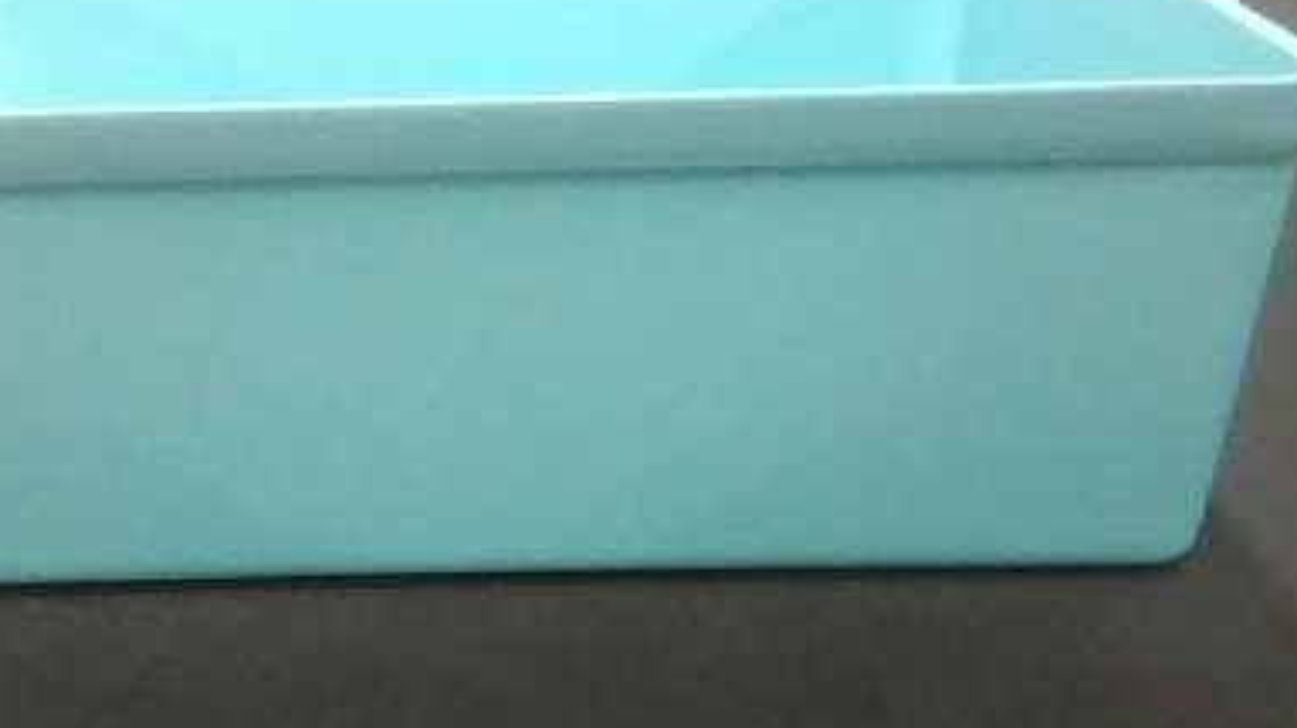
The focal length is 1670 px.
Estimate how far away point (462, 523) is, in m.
0.32
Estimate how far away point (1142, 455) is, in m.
0.31
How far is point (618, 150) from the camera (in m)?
0.29
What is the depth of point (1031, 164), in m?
0.29
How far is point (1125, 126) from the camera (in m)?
0.28
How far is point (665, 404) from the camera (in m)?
0.31
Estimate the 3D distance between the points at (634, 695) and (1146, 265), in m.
0.12
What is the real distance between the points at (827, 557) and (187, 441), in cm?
12.5
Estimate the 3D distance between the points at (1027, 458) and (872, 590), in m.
0.04
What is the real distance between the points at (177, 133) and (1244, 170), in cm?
18.4
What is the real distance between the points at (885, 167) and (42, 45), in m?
0.32
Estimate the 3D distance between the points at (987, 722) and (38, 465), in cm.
17.9
